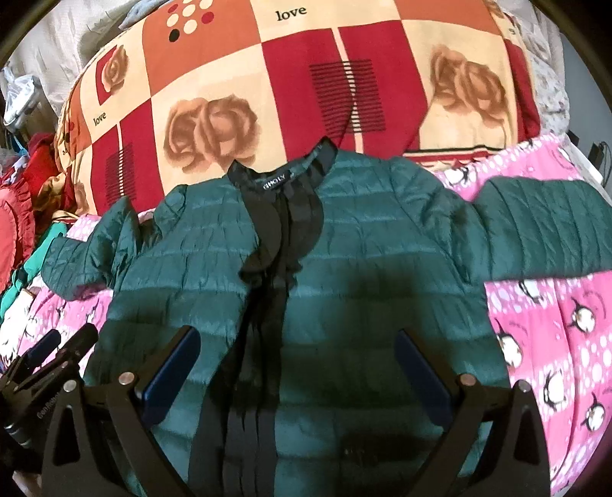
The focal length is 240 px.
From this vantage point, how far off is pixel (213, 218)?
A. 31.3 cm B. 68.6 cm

A

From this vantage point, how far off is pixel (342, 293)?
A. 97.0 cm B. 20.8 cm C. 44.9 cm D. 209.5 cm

B

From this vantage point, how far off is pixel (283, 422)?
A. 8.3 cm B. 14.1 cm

B

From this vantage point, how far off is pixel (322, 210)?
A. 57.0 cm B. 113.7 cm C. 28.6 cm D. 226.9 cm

C

